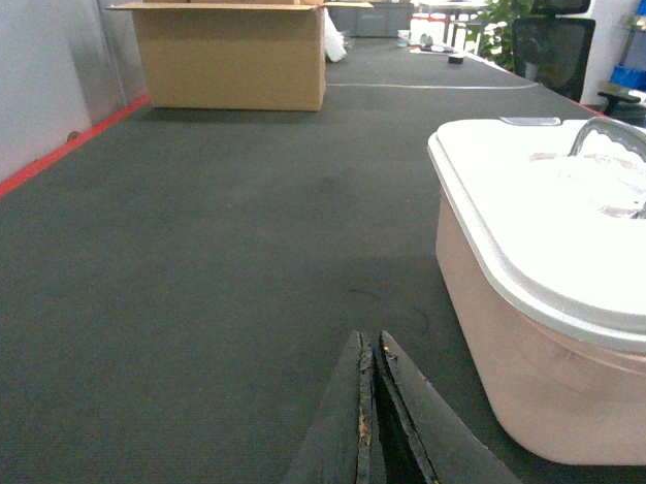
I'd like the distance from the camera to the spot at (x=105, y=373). approximately 36.3 centimeters
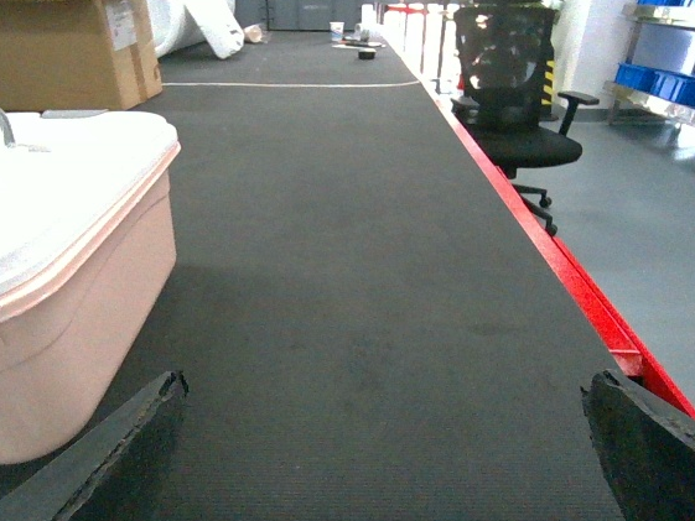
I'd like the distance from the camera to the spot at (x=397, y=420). approximately 37.1 centimeters
